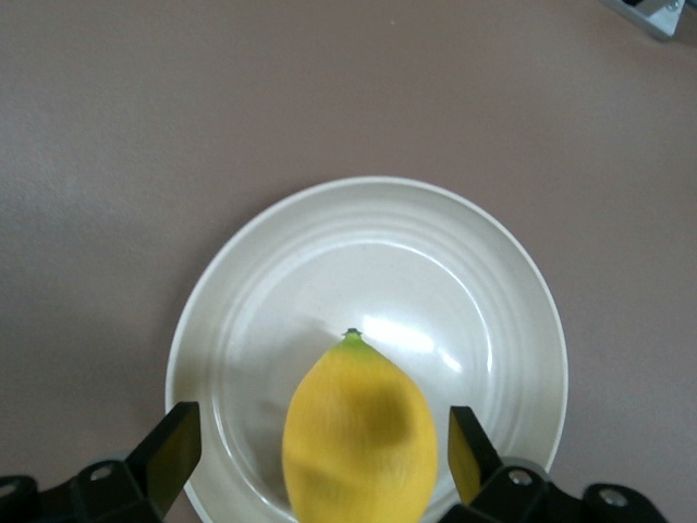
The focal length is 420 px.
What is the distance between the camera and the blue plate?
I don't see the blue plate anywhere in the frame.
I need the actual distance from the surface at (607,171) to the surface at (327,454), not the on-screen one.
24.3 centimetres
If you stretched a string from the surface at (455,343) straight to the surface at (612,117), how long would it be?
18.3 centimetres
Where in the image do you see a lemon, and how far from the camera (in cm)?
(361,435), 15.7 centimetres
